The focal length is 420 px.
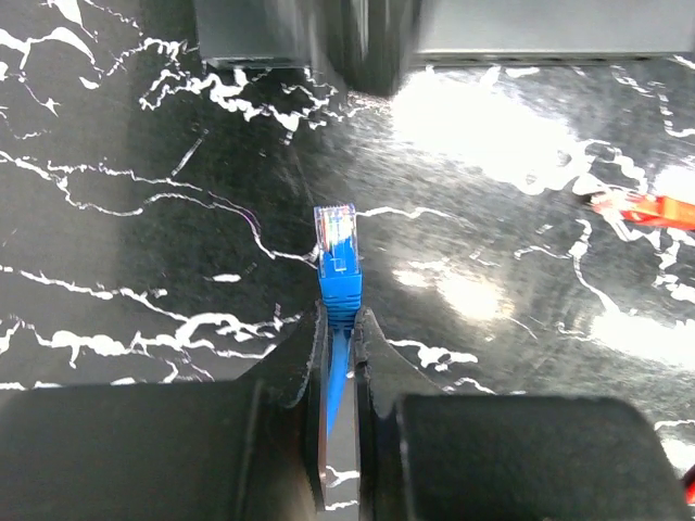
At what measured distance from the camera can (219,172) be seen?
0.162 meters

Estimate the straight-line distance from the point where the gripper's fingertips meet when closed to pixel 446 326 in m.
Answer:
0.060

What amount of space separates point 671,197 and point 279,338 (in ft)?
0.585

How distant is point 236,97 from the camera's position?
0.154 metres

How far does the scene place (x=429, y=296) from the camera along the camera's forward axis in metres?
0.183

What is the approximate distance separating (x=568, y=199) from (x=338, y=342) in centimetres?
11.4

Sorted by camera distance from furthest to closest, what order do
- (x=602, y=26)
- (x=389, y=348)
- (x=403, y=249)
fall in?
(x=403, y=249) → (x=602, y=26) → (x=389, y=348)

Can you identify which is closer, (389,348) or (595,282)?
(389,348)

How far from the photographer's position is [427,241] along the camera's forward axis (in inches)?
6.93

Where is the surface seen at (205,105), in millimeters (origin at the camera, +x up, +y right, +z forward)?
(58, -53, 155)

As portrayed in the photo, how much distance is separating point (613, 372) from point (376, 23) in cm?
20.0

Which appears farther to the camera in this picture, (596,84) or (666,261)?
(666,261)

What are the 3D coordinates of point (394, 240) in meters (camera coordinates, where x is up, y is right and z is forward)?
(0.010, 0.019, 0.175)

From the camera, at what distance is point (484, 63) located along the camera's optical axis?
15.8 centimetres

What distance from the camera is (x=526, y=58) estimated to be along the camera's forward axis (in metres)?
0.140

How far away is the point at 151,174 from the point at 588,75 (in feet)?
0.563

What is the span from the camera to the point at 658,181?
6.93 inches

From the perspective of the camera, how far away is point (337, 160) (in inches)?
6.45

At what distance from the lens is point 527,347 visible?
0.195 metres

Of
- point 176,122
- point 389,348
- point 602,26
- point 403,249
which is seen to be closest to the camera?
point 389,348

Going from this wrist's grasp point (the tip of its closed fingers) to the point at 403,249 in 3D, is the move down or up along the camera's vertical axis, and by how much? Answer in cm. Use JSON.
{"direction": "up", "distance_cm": 2.6}

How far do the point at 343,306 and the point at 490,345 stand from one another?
8.9 centimetres

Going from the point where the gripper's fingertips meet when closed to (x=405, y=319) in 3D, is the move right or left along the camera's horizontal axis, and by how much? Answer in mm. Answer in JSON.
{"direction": "right", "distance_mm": 27}

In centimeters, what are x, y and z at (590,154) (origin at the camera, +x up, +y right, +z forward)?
(4.5, 9.8, 17.0)

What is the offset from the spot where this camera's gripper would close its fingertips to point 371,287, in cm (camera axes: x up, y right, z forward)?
(1.0, 1.2, 3.1)

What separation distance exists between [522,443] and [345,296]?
4.17 inches

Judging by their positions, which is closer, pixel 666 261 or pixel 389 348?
pixel 389 348
